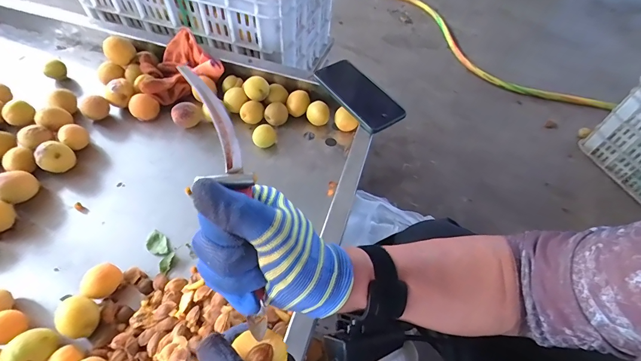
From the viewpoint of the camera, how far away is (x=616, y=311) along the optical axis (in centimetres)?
22.9

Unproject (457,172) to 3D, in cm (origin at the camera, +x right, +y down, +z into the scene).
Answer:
(40.5, -2.4, 98.7)

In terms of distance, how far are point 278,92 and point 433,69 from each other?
82.4 cm

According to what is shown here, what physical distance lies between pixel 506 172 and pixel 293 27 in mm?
724

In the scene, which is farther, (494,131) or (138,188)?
(494,131)

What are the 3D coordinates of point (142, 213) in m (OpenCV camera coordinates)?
(-0.311, 0.058, 0.584)

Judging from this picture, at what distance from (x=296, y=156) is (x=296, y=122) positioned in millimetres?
80

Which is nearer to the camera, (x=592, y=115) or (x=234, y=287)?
(x=234, y=287)

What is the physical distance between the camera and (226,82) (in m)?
0.610

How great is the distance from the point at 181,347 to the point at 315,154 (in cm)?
33.5

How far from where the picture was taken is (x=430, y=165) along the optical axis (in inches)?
39.54

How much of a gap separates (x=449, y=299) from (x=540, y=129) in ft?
3.212

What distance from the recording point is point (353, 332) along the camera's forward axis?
27.9cm

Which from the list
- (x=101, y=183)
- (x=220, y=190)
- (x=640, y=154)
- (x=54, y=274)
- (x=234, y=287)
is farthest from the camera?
(x=640, y=154)

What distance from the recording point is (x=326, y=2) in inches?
32.81

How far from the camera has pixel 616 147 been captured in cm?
91.3

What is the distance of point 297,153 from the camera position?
56.2 cm

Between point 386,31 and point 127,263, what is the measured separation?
1304mm

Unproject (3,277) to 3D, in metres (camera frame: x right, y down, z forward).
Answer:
(-0.445, 0.136, 0.470)

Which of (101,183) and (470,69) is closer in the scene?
(101,183)

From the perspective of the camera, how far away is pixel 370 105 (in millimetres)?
569

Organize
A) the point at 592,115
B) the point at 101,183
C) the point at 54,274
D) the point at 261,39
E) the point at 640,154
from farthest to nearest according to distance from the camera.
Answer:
the point at 592,115 → the point at 640,154 → the point at 261,39 → the point at 101,183 → the point at 54,274

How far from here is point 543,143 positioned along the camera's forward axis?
1.016 m
